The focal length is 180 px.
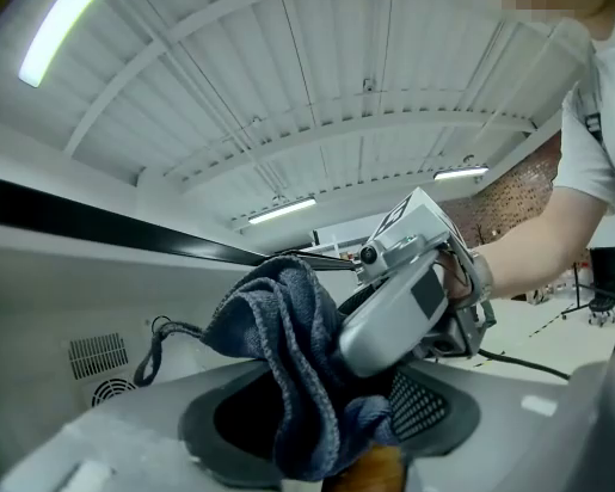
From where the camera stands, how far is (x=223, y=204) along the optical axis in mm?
3100

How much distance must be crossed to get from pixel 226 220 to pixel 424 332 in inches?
152.50

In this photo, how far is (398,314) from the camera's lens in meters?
0.07

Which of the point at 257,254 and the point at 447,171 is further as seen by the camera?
the point at 447,171

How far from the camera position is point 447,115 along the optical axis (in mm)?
1611

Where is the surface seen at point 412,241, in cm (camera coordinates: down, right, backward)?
(-0.5, 8.5, -13.3)

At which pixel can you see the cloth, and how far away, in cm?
[297, 362], 6.4 cm

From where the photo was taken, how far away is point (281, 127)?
1.87 meters

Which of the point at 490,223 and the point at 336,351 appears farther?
the point at 490,223

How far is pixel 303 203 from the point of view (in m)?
2.85

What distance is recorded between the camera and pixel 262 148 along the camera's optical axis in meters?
2.06

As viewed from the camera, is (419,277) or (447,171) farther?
(447,171)

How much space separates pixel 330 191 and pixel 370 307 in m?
3.54

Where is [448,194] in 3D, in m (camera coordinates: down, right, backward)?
(-1.274, 3.161, -3.374)

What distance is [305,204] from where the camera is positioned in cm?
286.8

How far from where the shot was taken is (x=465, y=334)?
102mm

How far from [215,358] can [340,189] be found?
135.88 inches

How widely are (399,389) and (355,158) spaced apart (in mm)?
2926
